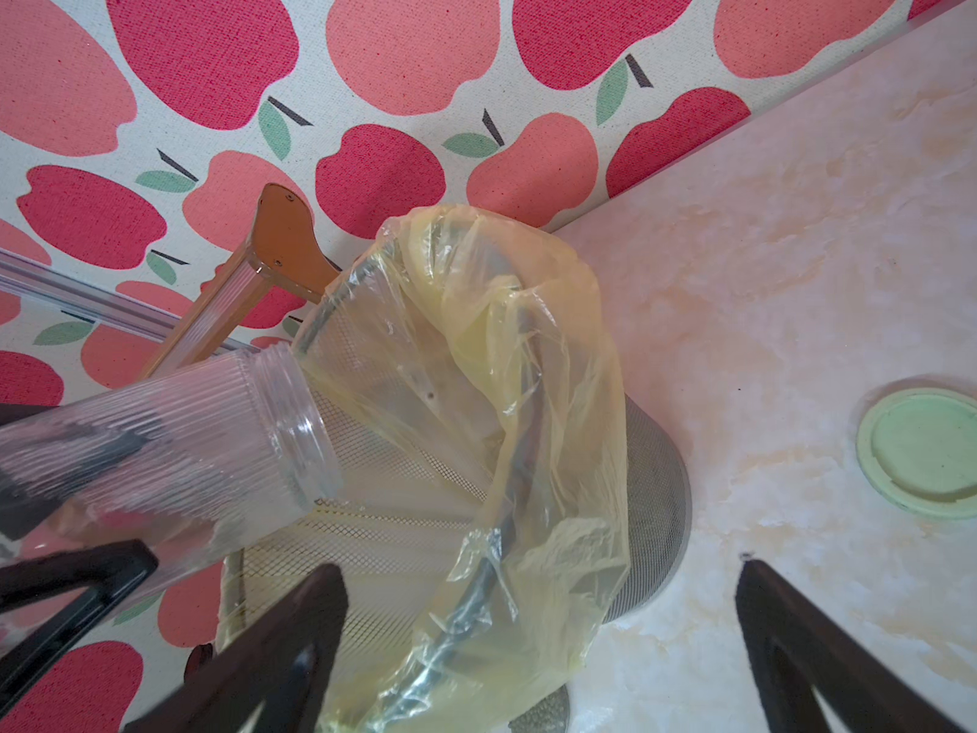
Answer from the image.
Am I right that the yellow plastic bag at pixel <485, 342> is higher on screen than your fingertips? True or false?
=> True
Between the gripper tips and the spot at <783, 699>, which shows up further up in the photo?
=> The gripper tips
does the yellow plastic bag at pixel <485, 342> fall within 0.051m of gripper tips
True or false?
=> False
